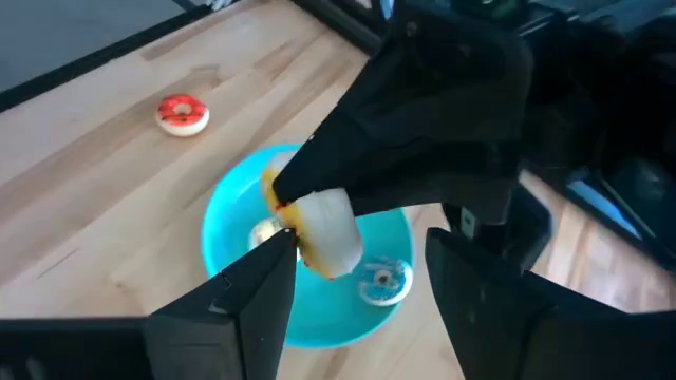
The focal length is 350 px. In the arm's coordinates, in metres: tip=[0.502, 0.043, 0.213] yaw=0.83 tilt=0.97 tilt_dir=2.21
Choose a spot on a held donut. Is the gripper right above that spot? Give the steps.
Held donut: at (322, 238)
Going straight down, the gripper lands at: (364, 254)
Gap right in the image ≈ -0.014 m
Gap up in the image ≈ 0.002 m
Image right, in the arm's axes = (cos(yaw), sin(yaw)) = (cos(0.83), sin(0.83)) = (0.675, 0.738)
Image up, in the arm's axes = (-sin(yaw), cos(yaw)) = (-0.738, 0.675)
Move = gap right × image right + gap up × image up = -0.014 × (0.675, 0.738) + 0.002 × (-0.738, 0.675) = (-0.011, -0.009) m
New position = tip + move = (0.502, 0.043) + (-0.011, -0.009) = (0.491, 0.034) m
Length of the move = √((-0.011)² + (-0.009)²) = 0.014 m
Lined up (within 0.02 m)? 0.014 < 0.02, so yes
